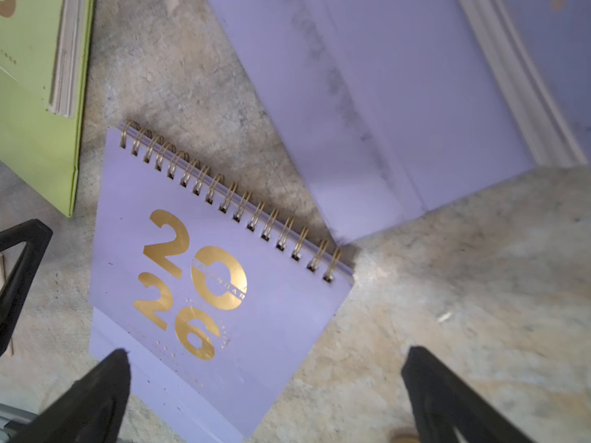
### Guess how far the point at 561,278 is from the lens. I need it in inches.
The distance between the camera and the point at 561,278 comes out to 4.6 inches.

### How much distance separates the camera from the point at 567,415 in inches?
The photo places the point at 567,415 at a depth of 5.2 inches.

### The point at 367,405 to the point at 567,415, how far in inches?
The Euclidean distance from the point at 367,405 to the point at 567,415 measures 3.2 inches.

### Give the depth of the point at 123,303 relative to the camera. I need it in inches.
From where the picture was taken, the point at 123,303 is about 7.2 inches away.

### Tell me the distance from the viewpoint to the point at 47,345. I need it in inches.
The photo places the point at 47,345 at a depth of 10.5 inches.

### Compute the depth of the point at 367,405 in camera coordinates. I need it in inches.
In camera coordinates, the point at 367,405 has a depth of 6.4 inches.

